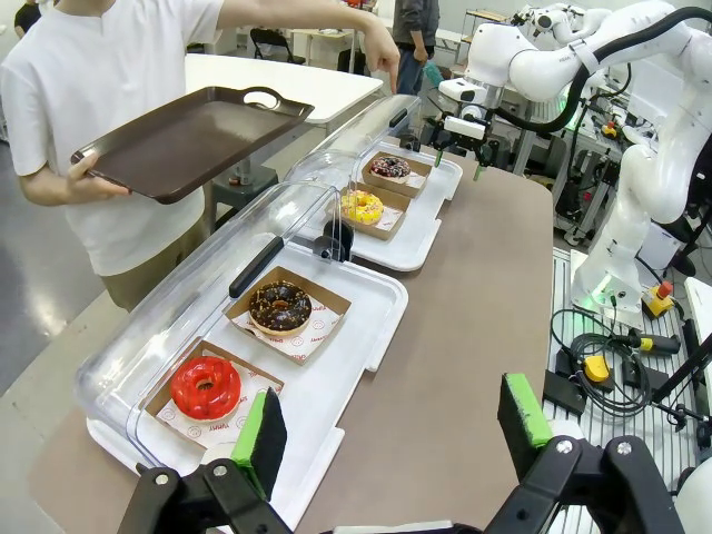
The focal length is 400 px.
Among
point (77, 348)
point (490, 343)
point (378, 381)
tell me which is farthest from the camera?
point (77, 348)

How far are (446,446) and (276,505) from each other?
0.23 meters

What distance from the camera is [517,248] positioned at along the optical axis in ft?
2.63

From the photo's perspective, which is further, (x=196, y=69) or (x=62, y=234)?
(x=62, y=234)

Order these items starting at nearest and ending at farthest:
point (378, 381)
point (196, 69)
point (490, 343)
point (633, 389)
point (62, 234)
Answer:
point (378, 381)
point (490, 343)
point (633, 389)
point (196, 69)
point (62, 234)

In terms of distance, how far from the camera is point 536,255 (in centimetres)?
79.6

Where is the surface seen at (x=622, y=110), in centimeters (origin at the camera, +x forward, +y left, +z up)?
(214.8, -180.7, 109.4)

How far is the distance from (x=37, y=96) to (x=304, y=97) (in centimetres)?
101.9

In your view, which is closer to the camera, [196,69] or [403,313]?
[403,313]

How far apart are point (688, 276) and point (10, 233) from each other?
4.68 metres

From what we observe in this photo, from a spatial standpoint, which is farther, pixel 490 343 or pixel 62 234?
pixel 62 234

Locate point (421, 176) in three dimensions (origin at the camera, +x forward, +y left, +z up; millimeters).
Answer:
(949, -159, 233)

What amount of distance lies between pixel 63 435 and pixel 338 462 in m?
0.38

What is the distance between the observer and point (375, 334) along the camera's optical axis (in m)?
0.59

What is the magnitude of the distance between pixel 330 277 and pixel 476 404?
0.30 meters

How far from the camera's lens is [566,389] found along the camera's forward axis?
2.336 feet

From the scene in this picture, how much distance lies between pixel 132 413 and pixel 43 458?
0.27 meters

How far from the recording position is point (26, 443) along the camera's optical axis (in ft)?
3.54

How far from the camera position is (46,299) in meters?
1.56

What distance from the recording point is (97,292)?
1.65 meters

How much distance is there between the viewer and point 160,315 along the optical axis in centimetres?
37.4

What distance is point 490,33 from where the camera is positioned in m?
0.65

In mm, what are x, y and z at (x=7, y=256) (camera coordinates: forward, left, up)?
(1712, 2024, 94)
